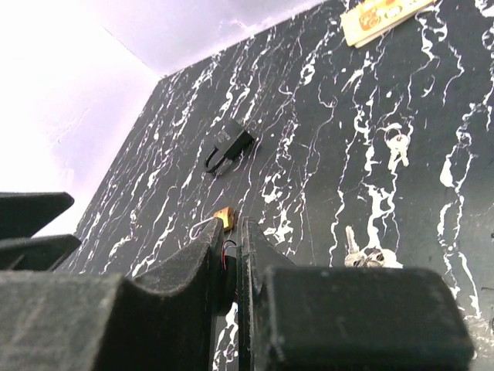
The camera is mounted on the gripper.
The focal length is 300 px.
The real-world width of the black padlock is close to 3.8 cm.
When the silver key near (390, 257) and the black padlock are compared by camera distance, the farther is the black padlock.
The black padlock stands 2.8 cm high.
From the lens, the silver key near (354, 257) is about 26.3 cm away.
